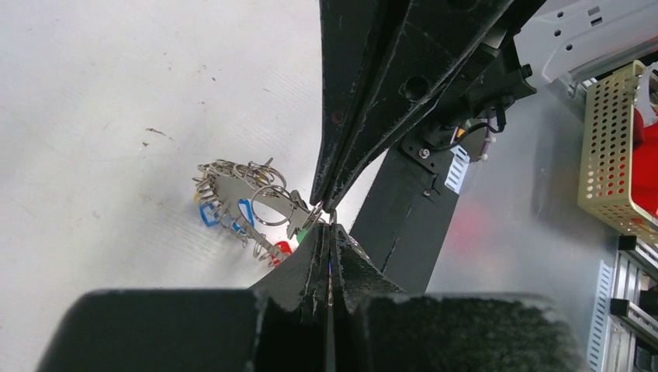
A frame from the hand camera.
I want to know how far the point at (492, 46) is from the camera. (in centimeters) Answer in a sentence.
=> Seen from the camera, the point at (492, 46) lies at a depth of 12.2 cm.
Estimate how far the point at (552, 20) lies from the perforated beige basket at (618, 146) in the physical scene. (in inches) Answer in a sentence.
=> Taking depth into account, the perforated beige basket at (618, 146) and the point at (552, 20) are 14.2 in apart.
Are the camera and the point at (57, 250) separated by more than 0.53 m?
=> no
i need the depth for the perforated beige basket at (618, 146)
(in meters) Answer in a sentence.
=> The perforated beige basket at (618, 146) appears at a camera distance of 0.556 m.
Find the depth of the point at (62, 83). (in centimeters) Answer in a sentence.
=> The range from the camera to the point at (62, 83) is 30.6 cm.
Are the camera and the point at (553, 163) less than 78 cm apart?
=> yes
